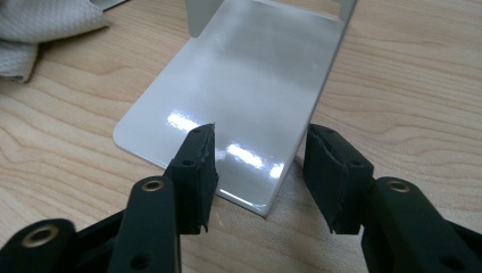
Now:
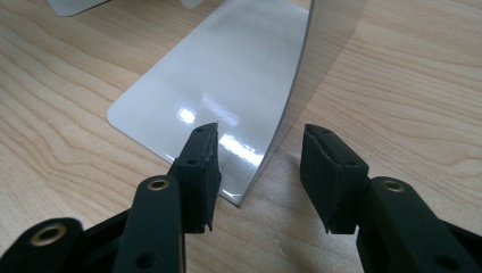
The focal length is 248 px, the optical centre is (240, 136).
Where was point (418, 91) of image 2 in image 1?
[356, 69]
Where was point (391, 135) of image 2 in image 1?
[329, 111]
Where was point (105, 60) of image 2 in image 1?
[57, 62]
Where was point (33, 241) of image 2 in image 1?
on the gripper
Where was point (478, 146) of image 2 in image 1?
[407, 114]
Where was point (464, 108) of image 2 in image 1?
[397, 81]
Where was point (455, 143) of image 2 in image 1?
[387, 114]
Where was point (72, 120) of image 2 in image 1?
[23, 121]
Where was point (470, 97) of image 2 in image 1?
[402, 71]
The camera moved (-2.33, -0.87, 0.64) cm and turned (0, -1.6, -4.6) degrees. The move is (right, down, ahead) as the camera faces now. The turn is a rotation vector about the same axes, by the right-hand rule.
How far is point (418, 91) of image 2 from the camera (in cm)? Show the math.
Match in image 1: (356, 69)
Lens distortion: small
With the camera's turn undone = (356, 69) rotated by (0, 1.6, 4.6) degrees = (370, 78)
Parallax in x = 370 - 418 = -48 px
Pixels from centre = 370 - 240 = 130 px
Depth = (focal length × move right - pixels from centre × move ahead) / parallax = (248 × (-2.33) - 130 × 0.64) / (-48) = (-577.84 - 83.2) / (-48) = -661.04 / (-48) = 13.8 cm
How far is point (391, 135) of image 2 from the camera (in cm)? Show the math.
Match in image 1: (329, 111)
Lens distortion: small
With the camera's turn undone = (329, 111) rotated by (0, 1.6, 4.6) degrees = (339, 118)
Parallax in x = 339 - 391 = -52 px
Pixels from centre = 339 - 240 = 99 px
Depth = (focal length × move right - pixels from centre × move ahead) / parallax = (248 × (-2.33) - 99 × 0.64) / (-52) = (-577.84 - 63.36) / (-52) = -641.2 / (-52) = 12.3 cm
